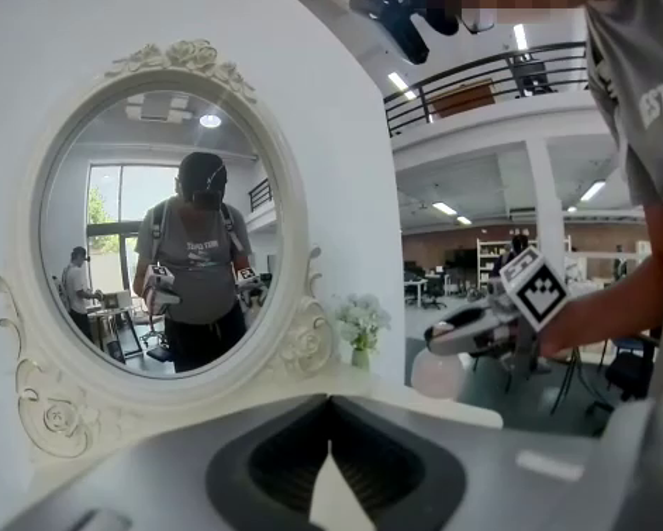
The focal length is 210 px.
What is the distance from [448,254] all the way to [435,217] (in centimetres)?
98.2

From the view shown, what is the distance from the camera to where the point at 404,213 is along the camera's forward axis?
482.0 centimetres

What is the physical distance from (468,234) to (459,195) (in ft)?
3.752

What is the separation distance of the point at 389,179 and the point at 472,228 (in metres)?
5.210

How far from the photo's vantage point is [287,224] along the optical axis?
468 millimetres

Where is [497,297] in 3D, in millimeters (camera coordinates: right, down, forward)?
(230, 39, 250)

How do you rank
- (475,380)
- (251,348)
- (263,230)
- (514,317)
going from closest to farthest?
(514,317)
(251,348)
(263,230)
(475,380)

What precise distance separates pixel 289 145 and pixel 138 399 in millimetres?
581

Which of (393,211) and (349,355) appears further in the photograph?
(393,211)

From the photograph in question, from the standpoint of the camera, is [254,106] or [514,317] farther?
[254,106]

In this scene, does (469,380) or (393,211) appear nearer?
(393,211)

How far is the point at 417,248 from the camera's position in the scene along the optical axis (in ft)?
17.350

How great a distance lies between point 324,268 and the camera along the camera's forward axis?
55.3 centimetres

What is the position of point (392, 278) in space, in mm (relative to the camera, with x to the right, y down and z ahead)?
(264, 53, 905)

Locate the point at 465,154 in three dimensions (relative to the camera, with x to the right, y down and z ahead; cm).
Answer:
(174.6, -149.2, 242.1)

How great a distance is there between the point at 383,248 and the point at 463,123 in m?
2.730

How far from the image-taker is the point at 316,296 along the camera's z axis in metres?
0.522

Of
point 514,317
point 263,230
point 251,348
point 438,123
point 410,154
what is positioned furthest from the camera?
point 410,154

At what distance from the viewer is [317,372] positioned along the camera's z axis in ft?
1.649

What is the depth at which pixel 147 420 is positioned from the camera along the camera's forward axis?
0.776 feet

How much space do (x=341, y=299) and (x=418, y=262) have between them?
5.170m

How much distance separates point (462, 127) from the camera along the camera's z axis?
2297mm

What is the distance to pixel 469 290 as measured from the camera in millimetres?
4899
